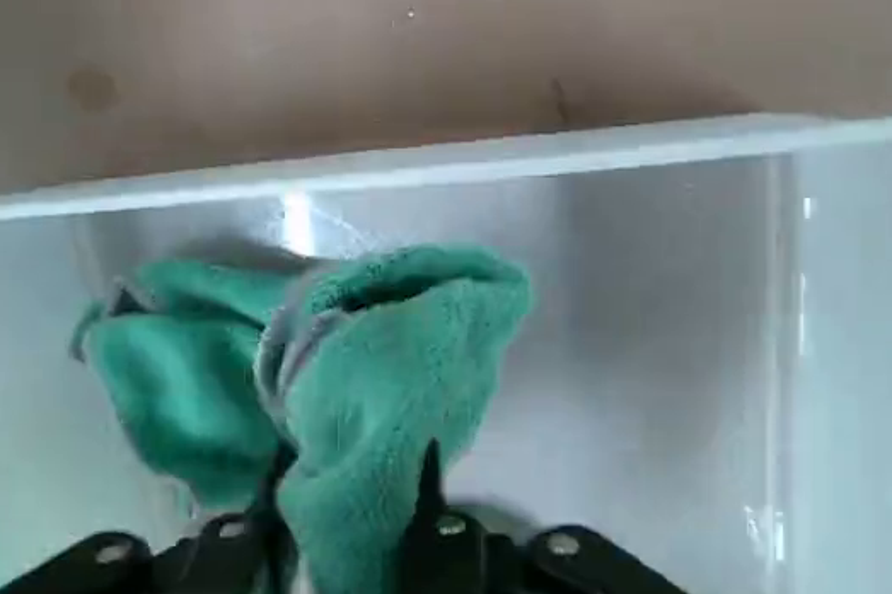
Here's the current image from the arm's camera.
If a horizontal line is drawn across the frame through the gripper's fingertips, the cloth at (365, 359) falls above it.
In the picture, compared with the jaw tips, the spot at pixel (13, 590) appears lower.
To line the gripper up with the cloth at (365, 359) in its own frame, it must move 0.034 m up.
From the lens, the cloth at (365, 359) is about 0.128 m away.
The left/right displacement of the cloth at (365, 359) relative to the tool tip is 0.003 m right.
